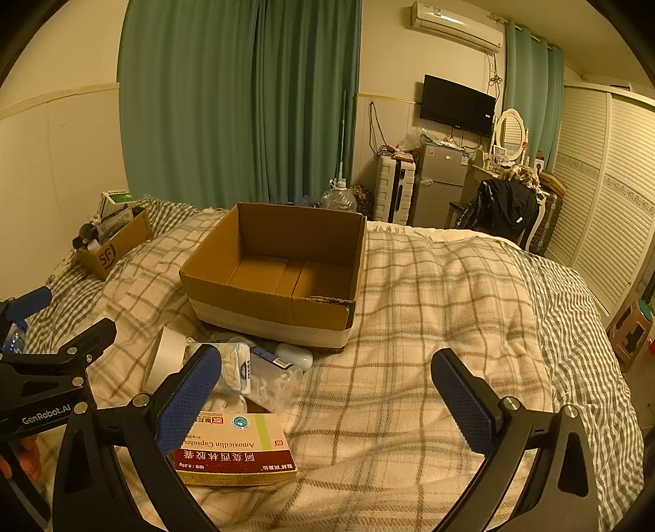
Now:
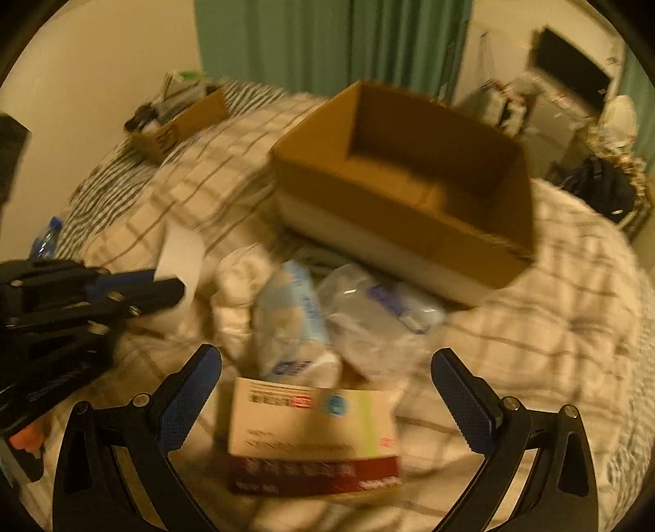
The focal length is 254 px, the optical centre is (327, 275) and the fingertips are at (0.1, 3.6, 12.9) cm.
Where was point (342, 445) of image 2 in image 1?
[246, 443]
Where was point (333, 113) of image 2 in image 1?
[221, 234]
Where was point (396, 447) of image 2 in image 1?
[287, 445]
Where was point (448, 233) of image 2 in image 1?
[288, 303]
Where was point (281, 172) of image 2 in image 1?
[188, 286]
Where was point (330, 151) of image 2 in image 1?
[223, 262]
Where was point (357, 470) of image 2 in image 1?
[258, 458]
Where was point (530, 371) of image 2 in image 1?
[402, 380]
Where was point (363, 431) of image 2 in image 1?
[260, 436]
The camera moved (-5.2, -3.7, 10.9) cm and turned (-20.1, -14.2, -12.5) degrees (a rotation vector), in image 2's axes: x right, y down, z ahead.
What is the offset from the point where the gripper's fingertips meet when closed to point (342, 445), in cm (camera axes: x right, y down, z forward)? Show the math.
Match in image 1: (246, 443)
Lens distortion: large, but it has little effect on this depth
Corrected for the turn = (246, 443) rotated by (20.1, 14.2, 12.5) degrees = (298, 320)
Shift in y = 320 - 445 = -125 px
Pixels from centre = 320 - 275 = 45 px
Depth = (focal length * move down - pixels from centre * move ahead) / shift = (254 * (-3.7) - 45 * 10.9) / (-125) = (-939.8 - 490.5) / (-125) = -1430.3 / (-125) = 11.4 cm
Right of the camera ~ 0.8 cm
Down from the camera ~ 9.2 cm
Offset = (right, down, depth) - fingertips = (0.8, 9.2, 11.4) - (0.1, 3.6, 12.9) = (0.7, 5.6, -1.5) cm
Would the fingertips close on that exact spot? no
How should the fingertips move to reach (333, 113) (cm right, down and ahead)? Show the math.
Match in image 1: (221, 234)
Lens distortion: too large to triangulate
Estimated depth ~ 22.7 cm
Right of the camera ~ 0.6 cm
Down from the camera ~ -17.0 cm
Offset = (right, down, depth) - fingertips = (0.6, -17.0, 22.7) - (0.1, 3.6, 12.9) = (0.5, -20.6, 9.8) cm
Would the fingertips close on that exact spot? no
